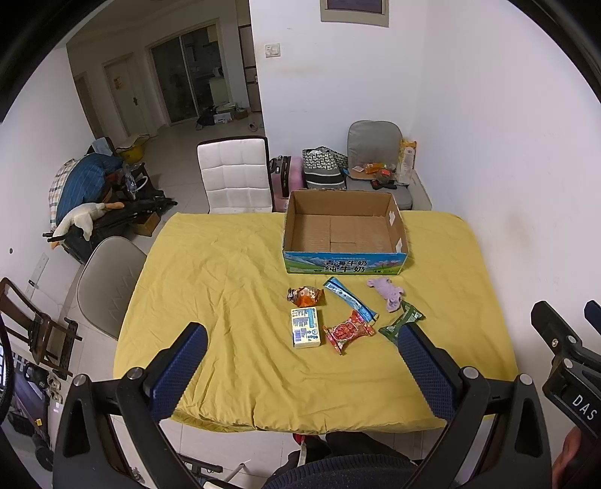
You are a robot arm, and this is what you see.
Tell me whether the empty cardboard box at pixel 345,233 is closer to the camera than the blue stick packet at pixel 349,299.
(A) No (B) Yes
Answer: (A)
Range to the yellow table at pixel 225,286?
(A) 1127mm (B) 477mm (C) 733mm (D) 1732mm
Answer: (C)
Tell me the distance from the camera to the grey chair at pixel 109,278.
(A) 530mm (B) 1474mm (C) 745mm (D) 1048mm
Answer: (C)
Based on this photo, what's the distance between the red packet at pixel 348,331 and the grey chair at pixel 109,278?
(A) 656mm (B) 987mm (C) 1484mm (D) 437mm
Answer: (B)
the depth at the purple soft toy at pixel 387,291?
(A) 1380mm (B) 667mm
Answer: (B)
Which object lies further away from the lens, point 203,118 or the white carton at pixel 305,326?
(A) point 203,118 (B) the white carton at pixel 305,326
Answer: (A)
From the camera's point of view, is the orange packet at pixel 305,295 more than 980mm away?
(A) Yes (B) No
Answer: (B)
